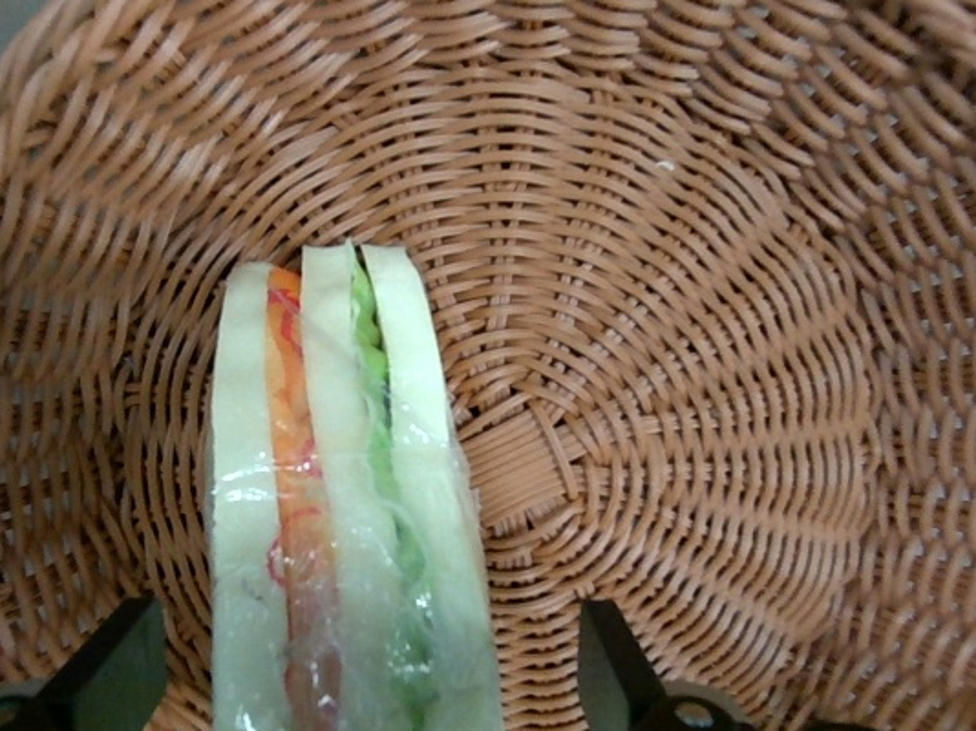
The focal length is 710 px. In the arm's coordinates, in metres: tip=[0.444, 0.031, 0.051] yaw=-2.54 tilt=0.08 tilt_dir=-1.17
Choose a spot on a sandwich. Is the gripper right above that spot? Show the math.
Sandwich: at (342, 541)
Where the gripper would land: (376, 612)
Error right in the image ≈ -0.004 m
Error up in the image ≈ 0.026 m
Image right, in the arm's axes = (cos(yaw), sin(yaw)) = (cos(-2.54), sin(-2.54)) = (-0.824, -0.566)
Image up, in the arm's axes = (-sin(yaw), cos(yaw)) = (0.566, -0.824)
Move = error right × image right + error up × image up = -0.004 × (-0.824, -0.566) + 0.026 × (0.566, -0.824) = (0.018, -0.019) m
New position = tip + move = (0.444, 0.031) + (0.018, -0.019) = (0.462, 0.012) m
Length of the move = √(0.018² + (-0.019)²) = 0.026 m
Lined up (within 0.02 m)? 0.026 ≥ 0.02, so no
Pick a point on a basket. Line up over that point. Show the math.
Basket: at (715, 304)
Where the gripper would land: (376, 612)
Error right in the image ≈ 0.092 m
Error up in the image ≈ 0.070 m
Image right, in the arm's axes = (cos(yaw), sin(yaw)) = (cos(-2.54), sin(-2.54)) = (-0.824, -0.566)
Image up, in the arm's axes = (-sin(yaw), cos(yaw)) = (0.566, -0.824)
Move = error right × image right + error up × image up = 0.092 × (-0.824, -0.566) + 0.070 × (0.566, -0.824) = (-0.036, -0.110) m
New position = tip + move = (0.444, 0.031) + (-0.036, -0.110) = (0.408, -0.079) m
Length of the move = √((-0.036)² + (-0.110)²) = 0.116 m
Lined up to begin with (within 0.02 m)? 0.116 ≥ 0.02, so no
